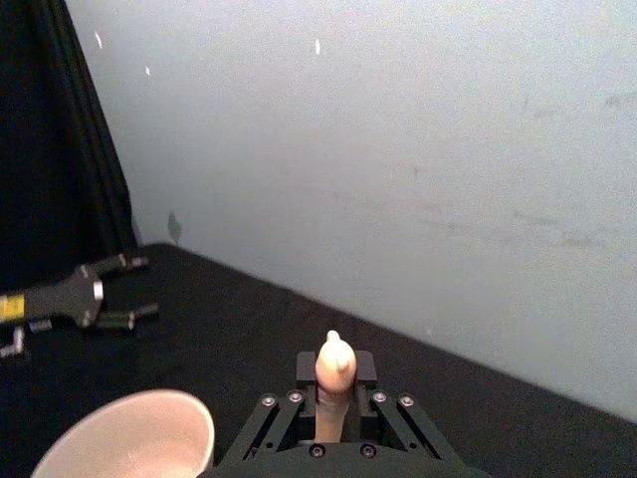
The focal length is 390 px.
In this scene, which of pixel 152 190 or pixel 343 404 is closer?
pixel 343 404

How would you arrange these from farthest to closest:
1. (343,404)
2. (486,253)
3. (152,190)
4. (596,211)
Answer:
1. (152,190)
2. (486,253)
3. (596,211)
4. (343,404)

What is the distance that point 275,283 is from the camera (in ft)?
2.24

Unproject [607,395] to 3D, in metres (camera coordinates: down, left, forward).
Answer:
(0.150, -0.279, 0.373)

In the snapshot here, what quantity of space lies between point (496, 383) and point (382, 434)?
0.34 metres

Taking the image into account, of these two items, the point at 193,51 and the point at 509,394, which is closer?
the point at 509,394

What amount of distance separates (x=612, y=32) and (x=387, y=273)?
1.055 ft

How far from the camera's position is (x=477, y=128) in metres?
0.37

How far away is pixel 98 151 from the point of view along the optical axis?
3.046ft

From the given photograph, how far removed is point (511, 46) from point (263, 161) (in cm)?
36.7

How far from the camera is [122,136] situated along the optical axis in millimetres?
903

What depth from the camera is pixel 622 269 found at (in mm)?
331

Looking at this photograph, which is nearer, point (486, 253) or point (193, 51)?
point (486, 253)

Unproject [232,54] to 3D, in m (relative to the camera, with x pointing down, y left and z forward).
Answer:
(-0.269, 0.122, 0.566)

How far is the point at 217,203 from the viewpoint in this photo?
0.73m

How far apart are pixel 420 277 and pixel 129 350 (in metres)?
0.41

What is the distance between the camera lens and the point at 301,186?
56.2 cm

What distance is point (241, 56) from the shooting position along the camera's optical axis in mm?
555

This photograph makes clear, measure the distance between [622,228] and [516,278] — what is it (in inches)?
4.02

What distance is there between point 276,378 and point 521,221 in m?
0.32

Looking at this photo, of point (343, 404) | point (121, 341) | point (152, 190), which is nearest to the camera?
point (343, 404)

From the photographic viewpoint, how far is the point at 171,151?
77.5cm

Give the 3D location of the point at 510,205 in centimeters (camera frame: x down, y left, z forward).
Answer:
(-3.3, -18.7, 37.6)
